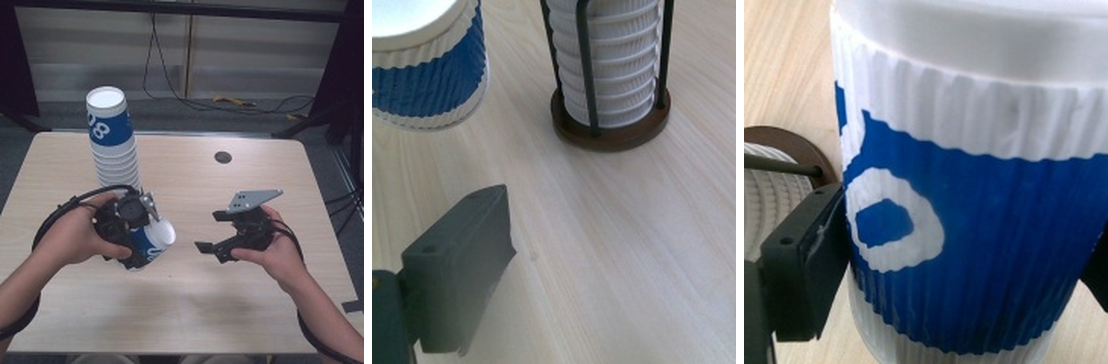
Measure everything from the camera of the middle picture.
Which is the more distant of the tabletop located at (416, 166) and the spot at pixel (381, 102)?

The tabletop located at (416, 166).

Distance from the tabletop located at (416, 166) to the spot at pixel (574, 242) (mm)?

159 mm.

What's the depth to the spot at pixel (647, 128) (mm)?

263 mm.

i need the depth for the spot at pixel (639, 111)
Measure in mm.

262 mm.

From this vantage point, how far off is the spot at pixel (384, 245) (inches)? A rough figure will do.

10 in.

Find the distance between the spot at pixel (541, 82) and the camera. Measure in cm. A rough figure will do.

34 cm.

